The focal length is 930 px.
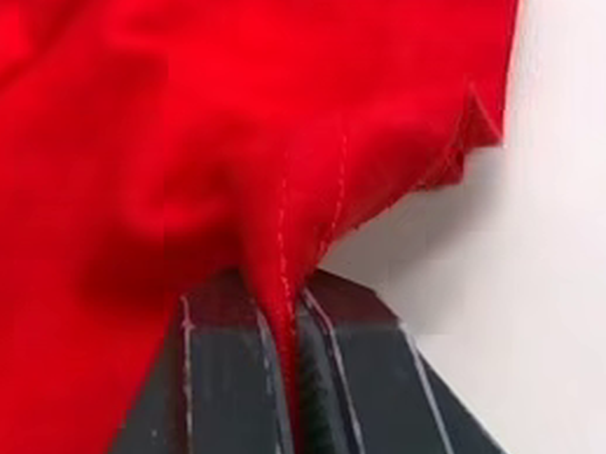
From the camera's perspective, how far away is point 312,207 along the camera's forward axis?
8.9 centimetres

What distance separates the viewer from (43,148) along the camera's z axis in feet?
0.41

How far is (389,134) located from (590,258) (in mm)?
35

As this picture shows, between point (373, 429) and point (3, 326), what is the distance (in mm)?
60

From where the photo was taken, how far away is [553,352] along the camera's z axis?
11.5 cm

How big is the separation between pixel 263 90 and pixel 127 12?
2.8 cm

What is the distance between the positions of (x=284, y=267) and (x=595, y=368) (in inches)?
1.95

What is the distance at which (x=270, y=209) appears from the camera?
0.09m

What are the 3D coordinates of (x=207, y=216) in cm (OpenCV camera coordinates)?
(-1.1, -0.1, 10.5)

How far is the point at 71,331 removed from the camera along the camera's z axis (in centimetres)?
10.8

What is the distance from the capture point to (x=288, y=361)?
0.07 m

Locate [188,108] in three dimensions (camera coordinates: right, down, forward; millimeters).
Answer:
(-15, -15, 120)

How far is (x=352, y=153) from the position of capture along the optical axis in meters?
0.10

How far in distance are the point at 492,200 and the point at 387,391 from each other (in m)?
0.06

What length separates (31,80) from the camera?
0.433ft

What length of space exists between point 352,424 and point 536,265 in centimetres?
6.0

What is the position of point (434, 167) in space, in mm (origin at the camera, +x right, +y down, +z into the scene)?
(15, -7, 112)

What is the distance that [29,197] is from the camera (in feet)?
0.39
